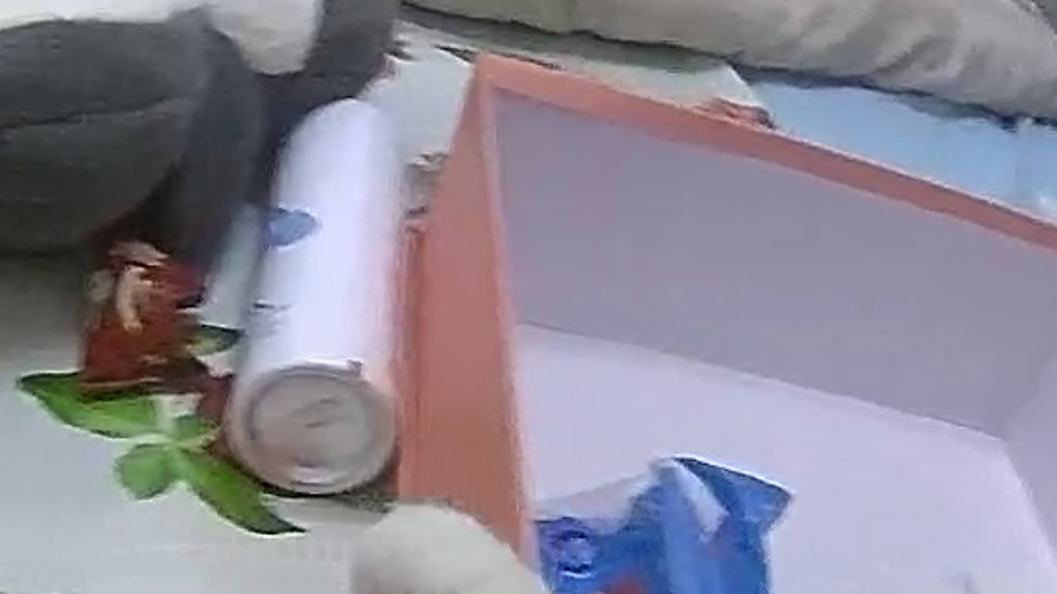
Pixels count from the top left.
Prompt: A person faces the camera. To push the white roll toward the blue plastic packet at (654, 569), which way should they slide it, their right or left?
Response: Left.

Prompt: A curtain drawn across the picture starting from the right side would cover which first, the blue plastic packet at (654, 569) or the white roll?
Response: The blue plastic packet.

